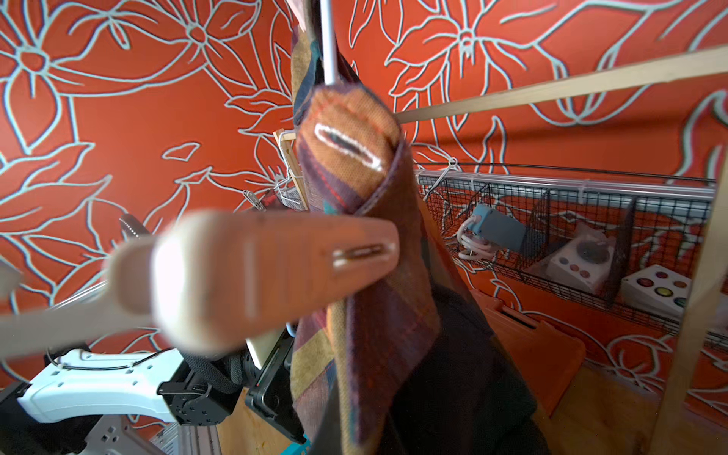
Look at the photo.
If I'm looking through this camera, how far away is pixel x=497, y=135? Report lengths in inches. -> Looks like 20.5 in.
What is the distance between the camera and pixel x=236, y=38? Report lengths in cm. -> Approximately 66.4 cm.
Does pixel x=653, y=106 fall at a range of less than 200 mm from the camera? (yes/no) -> No
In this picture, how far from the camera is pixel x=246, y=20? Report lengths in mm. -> Pixel x=246, y=20 sits about 671 mm away.
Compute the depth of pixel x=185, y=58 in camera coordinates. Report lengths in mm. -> Looks like 611 mm.
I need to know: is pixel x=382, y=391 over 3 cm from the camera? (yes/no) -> Yes
